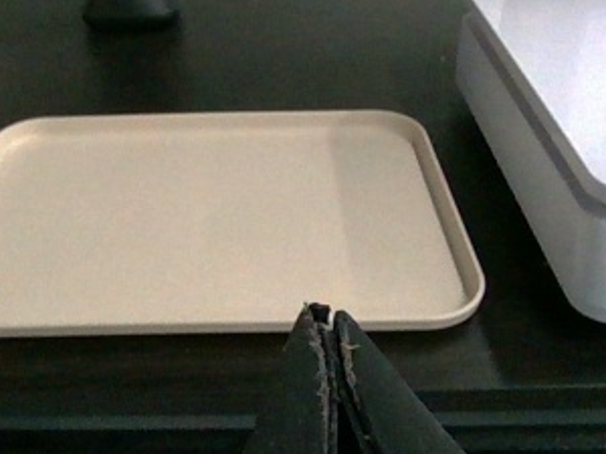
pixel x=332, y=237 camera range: 48 cm
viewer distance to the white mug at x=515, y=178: no white mug in view
